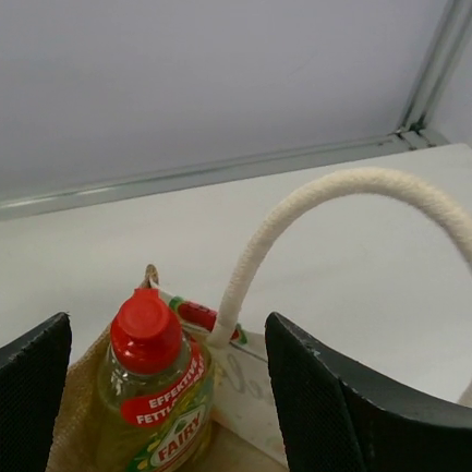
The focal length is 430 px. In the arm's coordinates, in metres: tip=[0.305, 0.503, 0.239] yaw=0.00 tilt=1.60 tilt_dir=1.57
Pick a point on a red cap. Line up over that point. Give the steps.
Red cap: at (146, 331)
Where the gripper would land: (167, 378)
Error right in the image ≈ -0.008 m
Error up in the image ≈ 0.006 m
Image right, in the arm's axes = (cos(yaw), sin(yaw)) = (cos(0.00), sin(0.00)) = (1.000, 0.000)
Image up, in the arm's axes = (-sin(yaw), cos(yaw)) = (0.000, 1.000)
Move = error right · image right + error up · image up = -0.008 · (1.000, 0.000) + 0.006 · (0.000, 1.000) = (-0.008, 0.006) m
New position = tip + move = (0.305, 0.503) + (-0.008, 0.006) = (0.297, 0.509) m
Length of the move = √((-0.008)² + 0.006²) = 0.010 m
Lined up before moving (within 0.02 m)? 0.010 < 0.02, so yes
